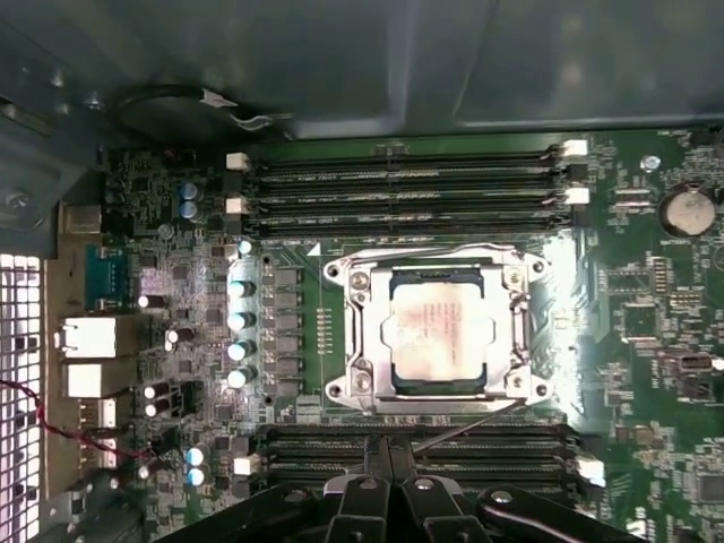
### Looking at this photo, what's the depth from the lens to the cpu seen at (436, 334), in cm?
20.0

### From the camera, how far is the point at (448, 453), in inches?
8.0

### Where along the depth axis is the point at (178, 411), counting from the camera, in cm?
20.7

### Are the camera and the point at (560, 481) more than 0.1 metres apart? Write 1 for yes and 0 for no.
1

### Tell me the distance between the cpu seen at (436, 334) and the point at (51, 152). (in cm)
16.3

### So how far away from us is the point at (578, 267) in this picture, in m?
0.205

